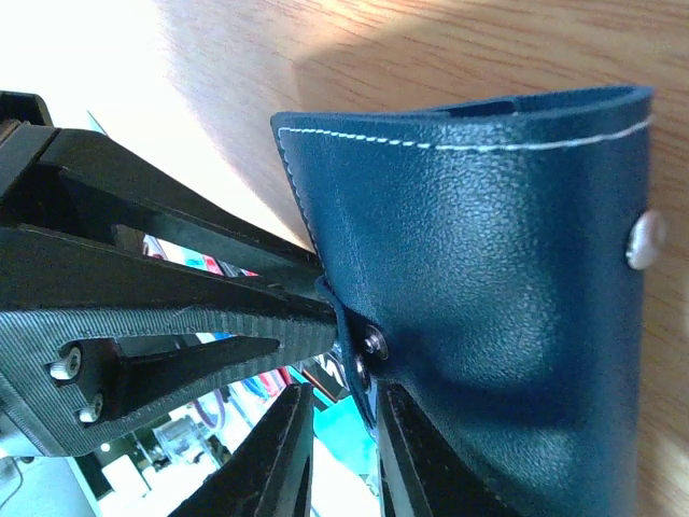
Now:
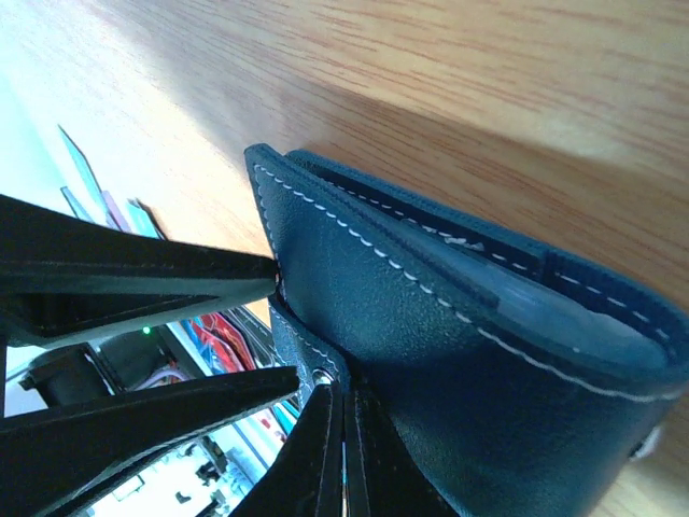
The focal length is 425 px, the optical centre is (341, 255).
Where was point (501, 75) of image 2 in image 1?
out of view
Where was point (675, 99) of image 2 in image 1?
out of view
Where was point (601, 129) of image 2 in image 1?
out of view
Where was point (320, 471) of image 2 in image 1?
on the gripper
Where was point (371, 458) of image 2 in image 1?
on the gripper
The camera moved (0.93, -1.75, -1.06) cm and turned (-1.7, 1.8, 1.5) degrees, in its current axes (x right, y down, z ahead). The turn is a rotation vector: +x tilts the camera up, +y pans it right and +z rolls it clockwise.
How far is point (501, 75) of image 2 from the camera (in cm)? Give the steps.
Same point in image 1: out of view, so can't triangulate
Depth ~ 5.0 cm
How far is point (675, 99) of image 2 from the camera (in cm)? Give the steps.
Same point in image 1: out of view, so can't triangulate
Depth ~ 3.9 cm
